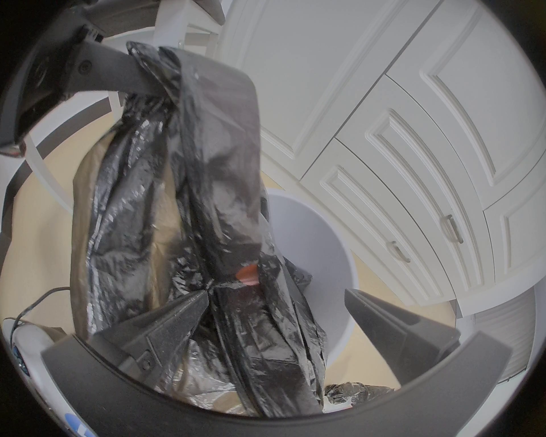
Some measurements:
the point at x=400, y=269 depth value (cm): 41
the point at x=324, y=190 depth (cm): 42
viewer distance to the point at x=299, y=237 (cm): 24
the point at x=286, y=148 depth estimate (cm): 41
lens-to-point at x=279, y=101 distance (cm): 32
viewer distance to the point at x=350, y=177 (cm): 35
